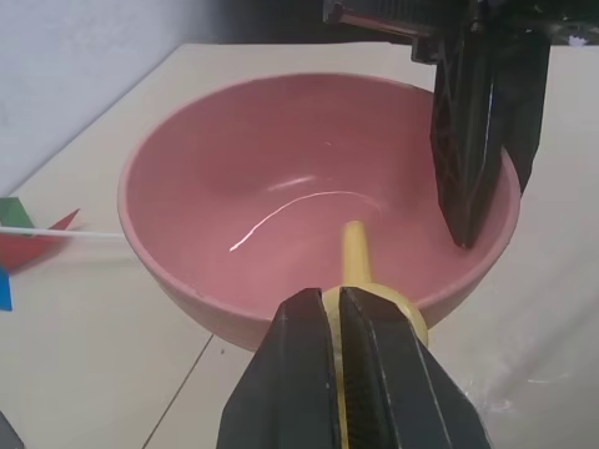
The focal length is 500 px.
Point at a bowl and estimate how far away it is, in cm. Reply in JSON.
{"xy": [241, 191], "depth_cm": 21.0}
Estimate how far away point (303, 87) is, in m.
0.197
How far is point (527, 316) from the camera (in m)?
0.322
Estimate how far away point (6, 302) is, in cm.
40.9
